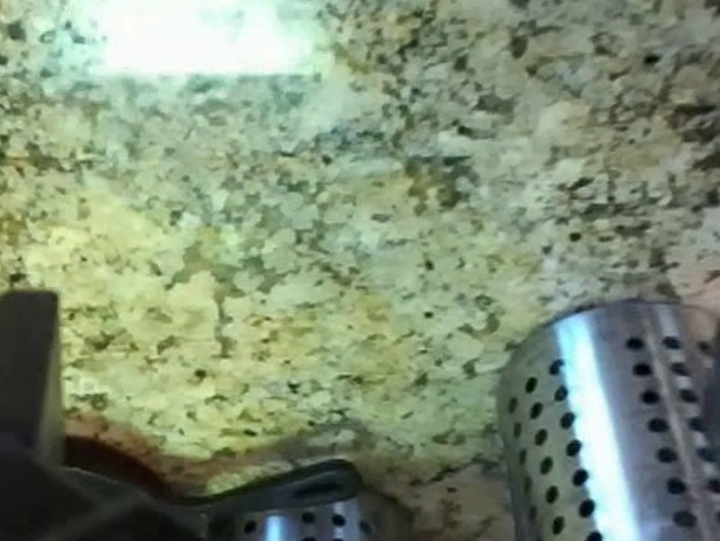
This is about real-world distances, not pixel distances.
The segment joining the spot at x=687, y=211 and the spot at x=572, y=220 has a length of 0.047 m.
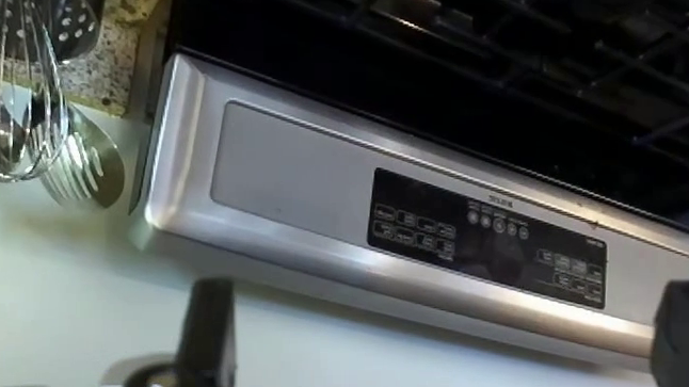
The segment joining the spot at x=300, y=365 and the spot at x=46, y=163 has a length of 0.353 m.
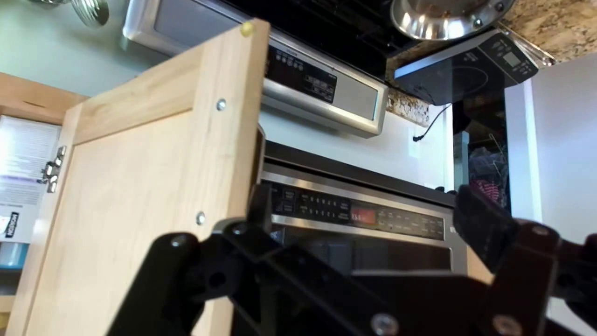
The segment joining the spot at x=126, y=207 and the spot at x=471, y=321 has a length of 0.268 m.
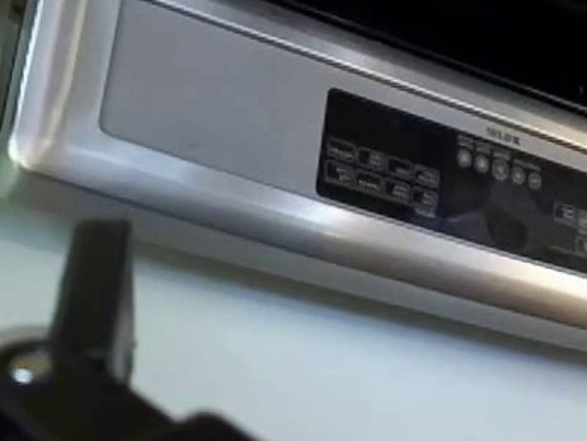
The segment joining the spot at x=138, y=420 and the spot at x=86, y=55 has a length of 0.614 m.
